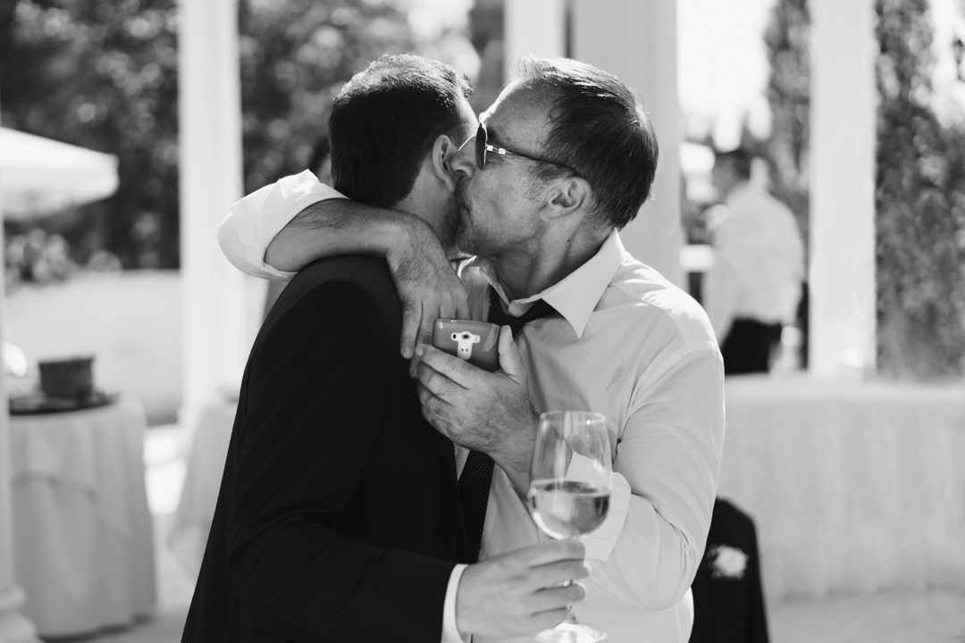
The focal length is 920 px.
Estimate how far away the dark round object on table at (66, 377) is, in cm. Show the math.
Endpoints: (39, 377), (93, 377)
Physical size ≈ 30.3 cm
Apparent size = 93 − 39 = 54 px
Depth = focal length × physical size ÷ apparent size = 920 × 30.3 ÷ 54 = 516.2 cm
